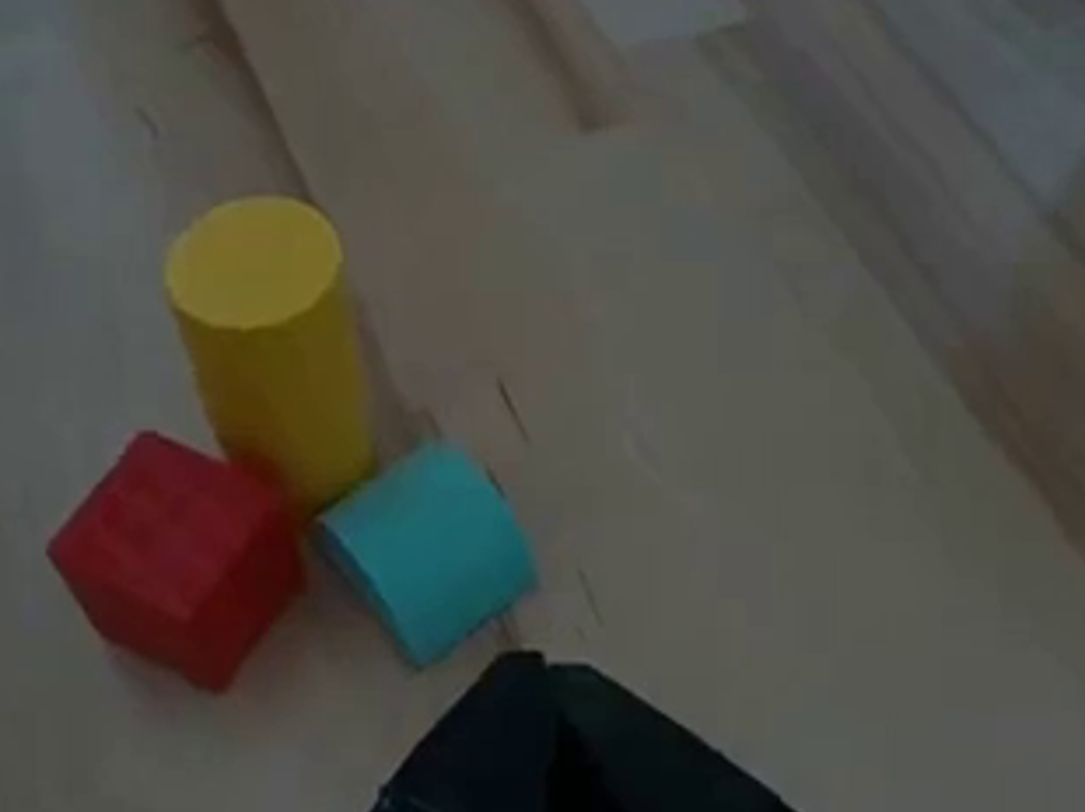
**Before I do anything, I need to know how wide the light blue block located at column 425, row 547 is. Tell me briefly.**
Around 1.2 inches, I'd say.

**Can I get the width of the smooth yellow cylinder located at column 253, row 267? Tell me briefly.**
Maybe 1.1 inches.

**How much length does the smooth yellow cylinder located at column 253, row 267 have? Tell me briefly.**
I'd guess 2.2 inches.

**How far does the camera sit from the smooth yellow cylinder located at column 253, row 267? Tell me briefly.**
About 7.3 inches from the camera.

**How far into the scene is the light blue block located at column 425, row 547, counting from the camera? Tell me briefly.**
Its depth is about 8.2 inches.

